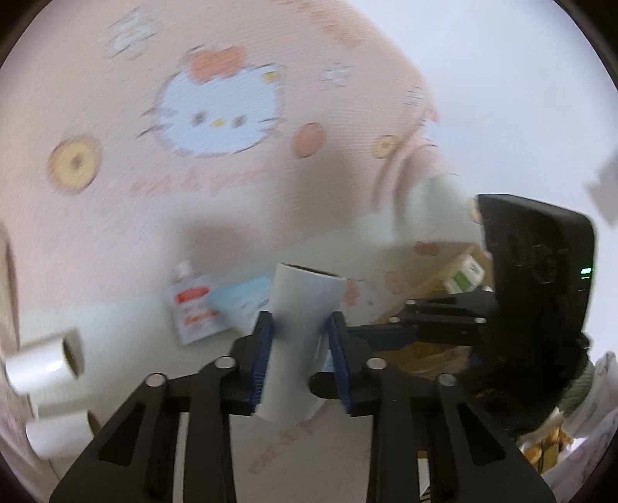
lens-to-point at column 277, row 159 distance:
14 in
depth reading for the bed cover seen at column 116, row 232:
9 in
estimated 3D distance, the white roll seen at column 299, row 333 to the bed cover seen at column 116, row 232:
10 in
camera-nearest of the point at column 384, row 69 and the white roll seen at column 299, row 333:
the white roll seen at column 299, row 333
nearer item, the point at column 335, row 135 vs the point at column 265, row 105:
the point at column 265, row 105
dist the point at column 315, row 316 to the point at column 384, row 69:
20 in
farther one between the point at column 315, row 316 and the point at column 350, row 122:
the point at column 350, row 122
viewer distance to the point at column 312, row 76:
11 in
